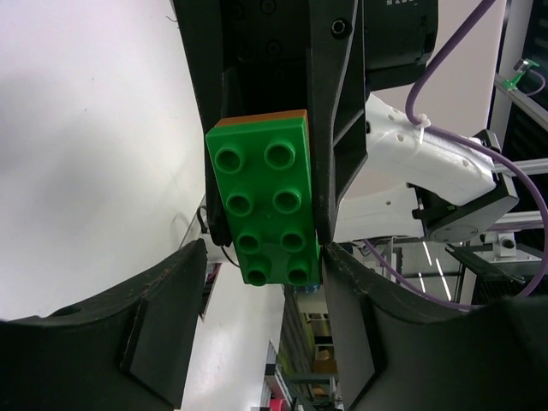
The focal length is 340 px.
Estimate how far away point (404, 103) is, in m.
0.65
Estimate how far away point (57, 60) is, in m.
0.32
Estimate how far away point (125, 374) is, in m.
0.07
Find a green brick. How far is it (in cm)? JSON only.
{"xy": [259, 154], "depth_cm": 10.6}
